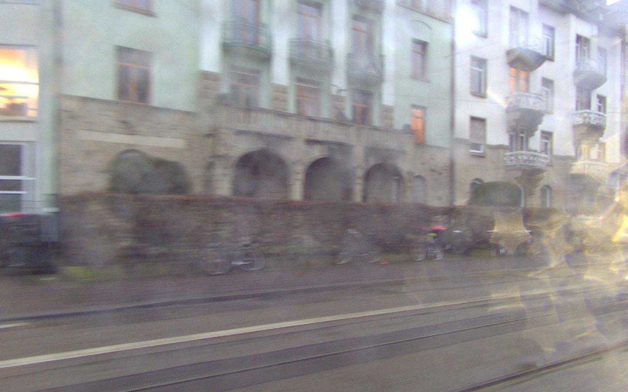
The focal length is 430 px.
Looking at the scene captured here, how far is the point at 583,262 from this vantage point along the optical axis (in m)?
15.8

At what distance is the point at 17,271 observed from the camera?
993cm

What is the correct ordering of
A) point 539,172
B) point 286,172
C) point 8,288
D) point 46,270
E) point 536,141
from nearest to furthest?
1. point 8,288
2. point 46,270
3. point 286,172
4. point 539,172
5. point 536,141

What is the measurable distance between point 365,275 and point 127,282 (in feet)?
18.7

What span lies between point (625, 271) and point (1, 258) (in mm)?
17633

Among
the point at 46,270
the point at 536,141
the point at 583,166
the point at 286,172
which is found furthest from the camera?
the point at 583,166

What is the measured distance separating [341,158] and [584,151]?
24280 mm

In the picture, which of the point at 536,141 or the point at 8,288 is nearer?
the point at 8,288

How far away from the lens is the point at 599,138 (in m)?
35.5

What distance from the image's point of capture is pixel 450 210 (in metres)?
18.5

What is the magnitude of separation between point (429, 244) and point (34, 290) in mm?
11866

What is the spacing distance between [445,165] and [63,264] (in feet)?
68.4

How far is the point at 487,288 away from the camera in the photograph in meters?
9.58

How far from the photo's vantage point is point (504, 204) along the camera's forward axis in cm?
1824

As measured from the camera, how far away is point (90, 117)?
1469cm

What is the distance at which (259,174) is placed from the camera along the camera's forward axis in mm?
17875

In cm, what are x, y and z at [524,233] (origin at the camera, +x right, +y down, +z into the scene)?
(884, 154, 1870)

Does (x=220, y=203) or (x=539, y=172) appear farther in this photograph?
(x=539, y=172)

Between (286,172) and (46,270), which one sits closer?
(46,270)

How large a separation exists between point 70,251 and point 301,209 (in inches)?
243

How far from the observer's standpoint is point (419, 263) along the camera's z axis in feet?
43.6

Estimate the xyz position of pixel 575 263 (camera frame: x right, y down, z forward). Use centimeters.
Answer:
(902, 226, 1546)

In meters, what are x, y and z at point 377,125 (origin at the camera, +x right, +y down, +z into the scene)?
(2.79, -2.99, 19.43)
